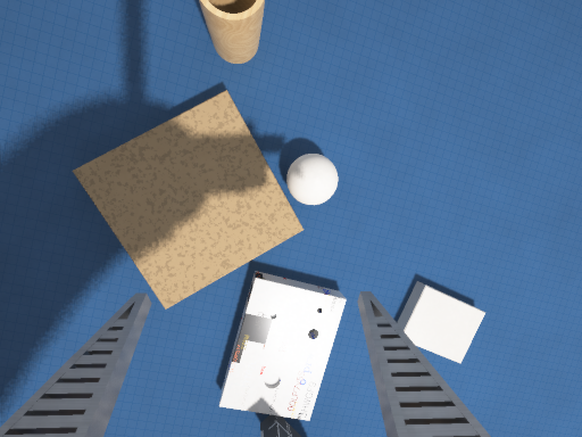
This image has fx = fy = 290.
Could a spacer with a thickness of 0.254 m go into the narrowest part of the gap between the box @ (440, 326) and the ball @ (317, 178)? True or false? False
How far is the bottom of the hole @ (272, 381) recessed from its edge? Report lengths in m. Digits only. 0.004
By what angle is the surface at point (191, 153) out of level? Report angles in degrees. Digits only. 0
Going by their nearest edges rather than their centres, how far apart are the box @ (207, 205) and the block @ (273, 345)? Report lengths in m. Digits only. 0.015
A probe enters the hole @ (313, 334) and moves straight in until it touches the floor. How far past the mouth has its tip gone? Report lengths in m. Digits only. 0.012
